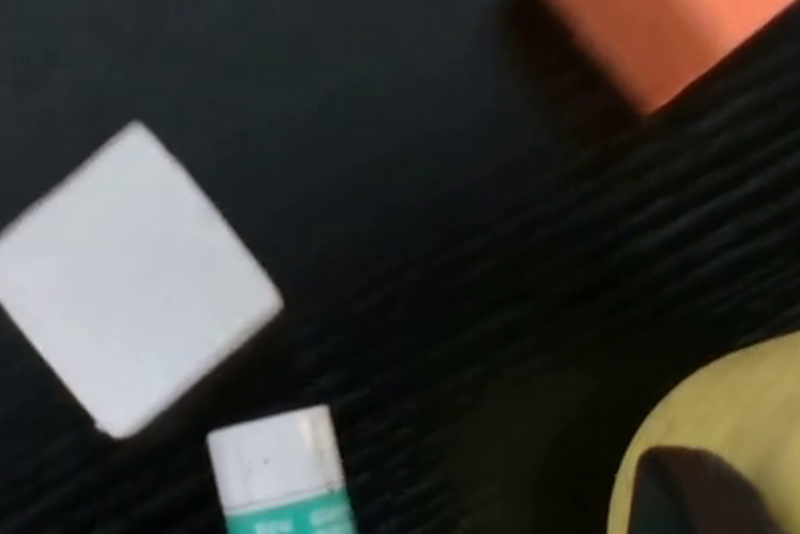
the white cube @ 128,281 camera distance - 22 cm
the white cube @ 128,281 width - 4 cm
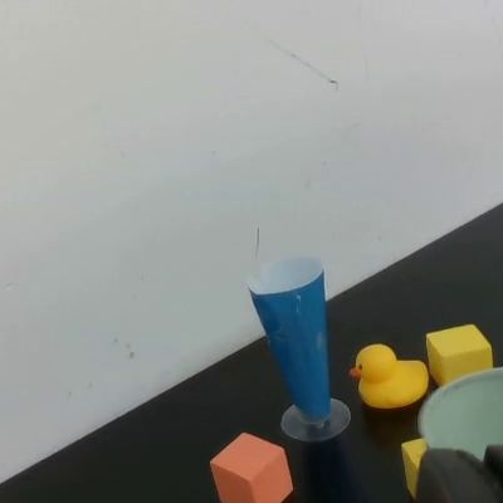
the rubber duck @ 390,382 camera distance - 58 cm
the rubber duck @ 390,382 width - 5 cm
